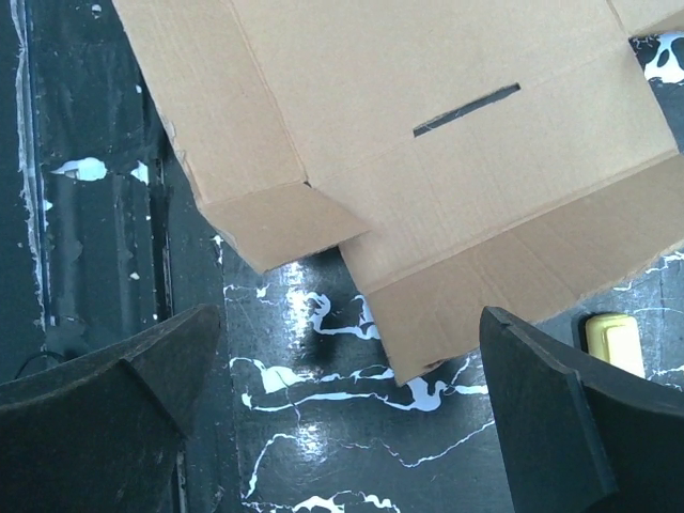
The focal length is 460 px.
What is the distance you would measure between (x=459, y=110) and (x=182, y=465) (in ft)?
0.785

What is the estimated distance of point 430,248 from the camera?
238 millimetres

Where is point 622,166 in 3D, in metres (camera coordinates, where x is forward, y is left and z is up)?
(0.228, -0.144, 0.046)

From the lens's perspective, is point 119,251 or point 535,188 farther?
point 119,251

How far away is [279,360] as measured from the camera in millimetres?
245

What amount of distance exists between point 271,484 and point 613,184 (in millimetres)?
235

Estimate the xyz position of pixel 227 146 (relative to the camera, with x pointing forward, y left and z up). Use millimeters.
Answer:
(231, 56, 54)

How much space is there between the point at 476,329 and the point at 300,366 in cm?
9.6

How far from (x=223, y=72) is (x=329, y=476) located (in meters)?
0.217

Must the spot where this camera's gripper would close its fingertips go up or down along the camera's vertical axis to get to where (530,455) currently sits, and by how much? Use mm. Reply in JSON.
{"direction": "down", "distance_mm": 26}

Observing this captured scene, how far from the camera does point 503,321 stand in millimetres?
124

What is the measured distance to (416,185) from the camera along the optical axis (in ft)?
0.787

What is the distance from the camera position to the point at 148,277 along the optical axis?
0.259m

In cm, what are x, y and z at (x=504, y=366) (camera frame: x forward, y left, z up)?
(12.0, -4.3, -2.9)

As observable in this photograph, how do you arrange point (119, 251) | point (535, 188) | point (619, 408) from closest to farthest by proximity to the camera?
point (619, 408)
point (535, 188)
point (119, 251)

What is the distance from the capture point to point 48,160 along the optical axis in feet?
0.869

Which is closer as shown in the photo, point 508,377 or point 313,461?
point 508,377

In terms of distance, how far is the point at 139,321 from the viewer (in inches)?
10.13

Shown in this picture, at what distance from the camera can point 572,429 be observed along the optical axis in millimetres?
81

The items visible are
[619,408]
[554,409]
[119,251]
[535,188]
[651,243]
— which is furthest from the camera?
[119,251]

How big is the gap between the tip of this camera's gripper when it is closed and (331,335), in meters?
0.096

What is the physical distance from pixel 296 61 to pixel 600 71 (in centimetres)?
15.9

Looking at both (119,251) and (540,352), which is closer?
(540,352)

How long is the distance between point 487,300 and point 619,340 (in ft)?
0.233

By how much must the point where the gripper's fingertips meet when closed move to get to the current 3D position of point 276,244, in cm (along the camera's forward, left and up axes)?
(4.3, 2.8, 2.4)

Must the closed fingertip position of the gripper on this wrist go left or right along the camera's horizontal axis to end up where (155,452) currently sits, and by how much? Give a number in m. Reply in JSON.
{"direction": "left", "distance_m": 0.044}

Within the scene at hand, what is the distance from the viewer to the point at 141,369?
0.102 m
